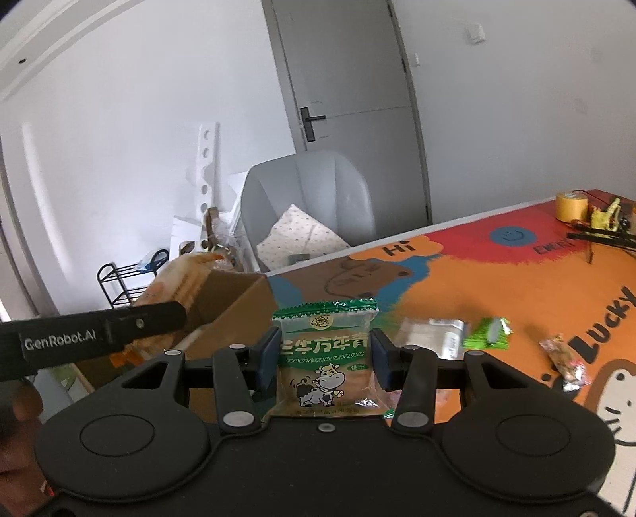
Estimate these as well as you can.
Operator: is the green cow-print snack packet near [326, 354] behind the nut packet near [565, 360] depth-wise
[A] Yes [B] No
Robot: [B] No
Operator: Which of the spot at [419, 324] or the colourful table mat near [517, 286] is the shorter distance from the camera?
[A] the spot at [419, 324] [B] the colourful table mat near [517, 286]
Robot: [A] the spot at [419, 324]
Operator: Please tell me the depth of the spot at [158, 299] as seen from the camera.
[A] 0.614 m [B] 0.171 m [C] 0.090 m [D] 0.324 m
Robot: [B] 0.171 m
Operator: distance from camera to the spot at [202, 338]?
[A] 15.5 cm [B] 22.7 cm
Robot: [B] 22.7 cm
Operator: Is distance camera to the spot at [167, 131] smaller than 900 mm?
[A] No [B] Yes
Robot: [A] No
